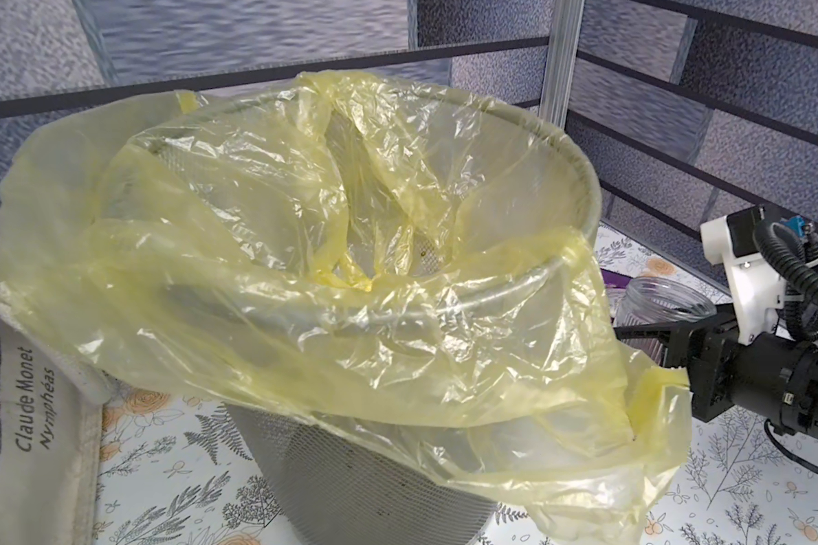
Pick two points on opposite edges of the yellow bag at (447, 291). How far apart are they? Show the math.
Actual size ≈ 29.8 cm
Edges: (31, 136), (685, 381)
Size in pixels = √((685 − 31)² + (381 − 136)²) = 698 px
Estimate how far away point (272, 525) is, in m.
0.371
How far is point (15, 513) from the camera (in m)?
0.300
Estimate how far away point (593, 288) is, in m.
0.186
